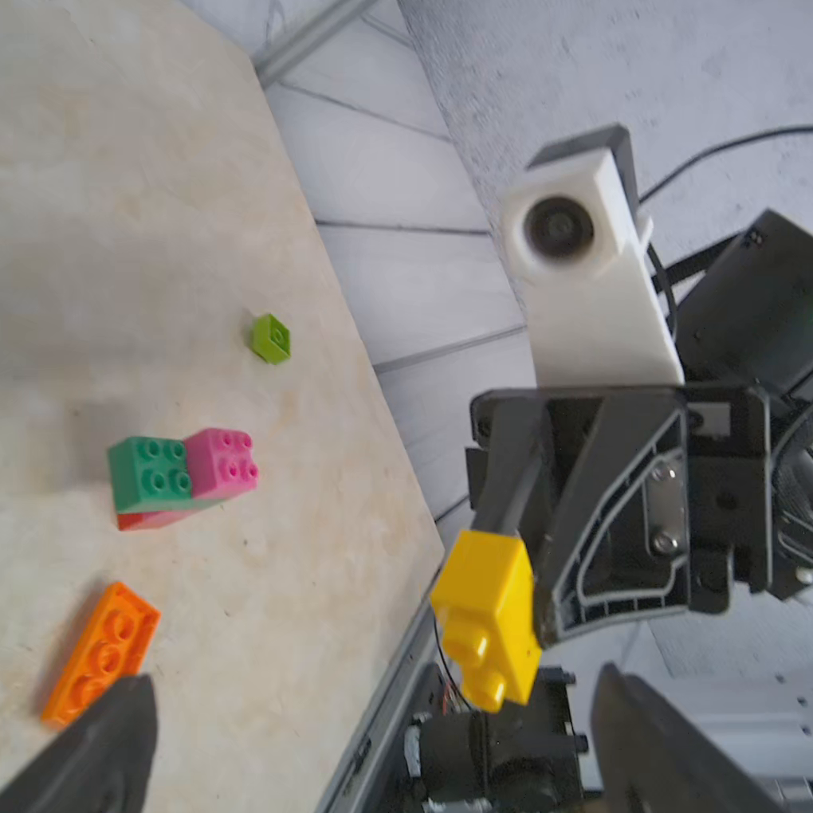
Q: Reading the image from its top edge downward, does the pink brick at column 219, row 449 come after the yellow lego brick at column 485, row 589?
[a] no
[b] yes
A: a
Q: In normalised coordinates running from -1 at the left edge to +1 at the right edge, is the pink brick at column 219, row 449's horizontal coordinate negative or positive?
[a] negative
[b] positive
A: a
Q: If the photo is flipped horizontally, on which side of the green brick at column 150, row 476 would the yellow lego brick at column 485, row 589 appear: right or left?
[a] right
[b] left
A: b
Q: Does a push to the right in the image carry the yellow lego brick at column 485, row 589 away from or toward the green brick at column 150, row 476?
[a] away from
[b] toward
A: a
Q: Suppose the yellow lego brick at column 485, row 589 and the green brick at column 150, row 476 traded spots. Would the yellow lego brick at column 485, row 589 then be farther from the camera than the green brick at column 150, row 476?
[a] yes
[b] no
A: a
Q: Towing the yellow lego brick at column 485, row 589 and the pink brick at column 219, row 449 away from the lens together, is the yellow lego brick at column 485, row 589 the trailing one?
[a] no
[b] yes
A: b
